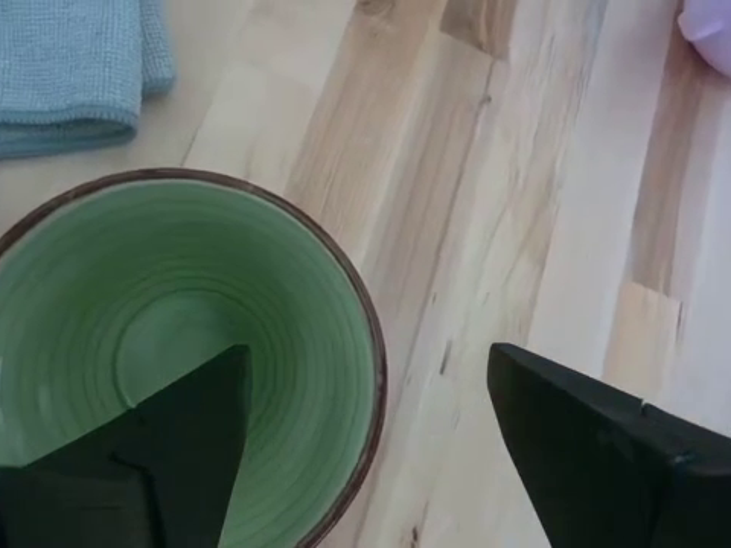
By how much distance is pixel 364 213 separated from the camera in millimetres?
226

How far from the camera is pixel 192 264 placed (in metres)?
0.125

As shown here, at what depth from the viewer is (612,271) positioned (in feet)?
0.864

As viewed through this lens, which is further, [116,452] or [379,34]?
[379,34]

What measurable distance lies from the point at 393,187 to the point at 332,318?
131 mm

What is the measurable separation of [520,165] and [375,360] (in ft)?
0.596

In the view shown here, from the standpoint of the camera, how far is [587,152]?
27.0cm

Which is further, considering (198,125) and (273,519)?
(198,125)

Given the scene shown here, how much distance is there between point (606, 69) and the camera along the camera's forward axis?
282 millimetres

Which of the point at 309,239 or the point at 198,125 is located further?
the point at 198,125

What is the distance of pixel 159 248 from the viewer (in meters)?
0.117

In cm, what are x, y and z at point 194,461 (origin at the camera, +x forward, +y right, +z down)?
(7.0, -2.5, 2.8)

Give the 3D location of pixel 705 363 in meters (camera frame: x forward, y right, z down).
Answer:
(0.273, 0.178, 0.047)

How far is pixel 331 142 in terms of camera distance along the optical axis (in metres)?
0.226

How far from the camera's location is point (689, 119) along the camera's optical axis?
0.295 meters

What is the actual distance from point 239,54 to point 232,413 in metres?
0.184

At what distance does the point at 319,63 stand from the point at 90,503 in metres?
0.221

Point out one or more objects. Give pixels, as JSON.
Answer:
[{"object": "green mug", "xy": [163, 358]}]
